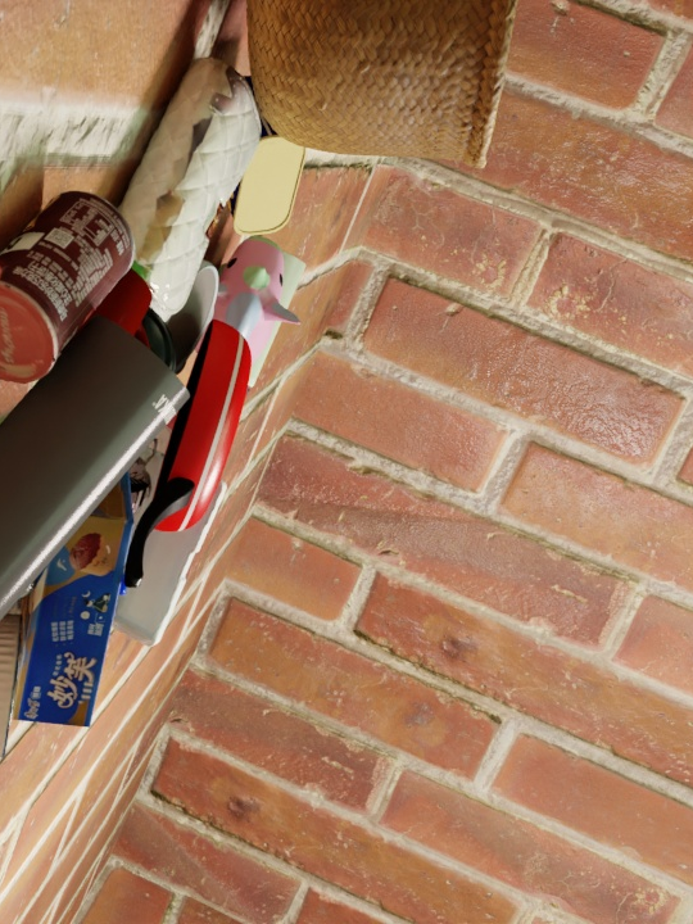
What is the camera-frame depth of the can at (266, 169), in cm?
108.9
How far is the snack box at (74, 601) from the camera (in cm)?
100.2
